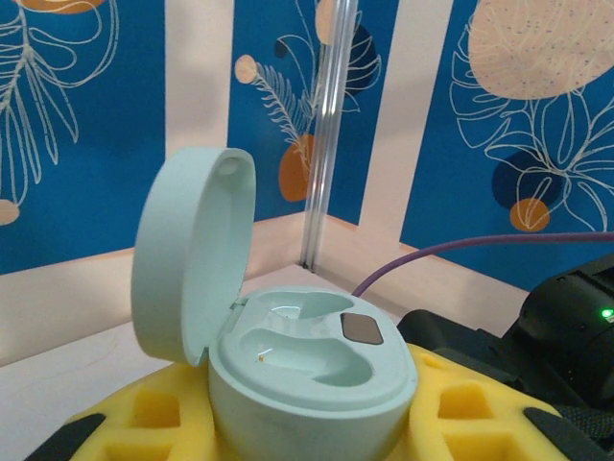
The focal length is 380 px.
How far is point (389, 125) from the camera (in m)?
0.799
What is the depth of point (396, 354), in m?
0.072
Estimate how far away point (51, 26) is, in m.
0.464
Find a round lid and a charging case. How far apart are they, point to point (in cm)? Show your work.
Round lid: at (184, 239), depth ≈ 5.3 cm
Charging case: at (350, 379), depth ≈ 6.7 cm
Offset across the image ≈ 3.6 cm
Depth offset = 6.7 − 5.3 = 1.4 cm
Total distance = √(offset across the image² + depth offset²) = √(3.6² + 1.4²) = 3.9 cm
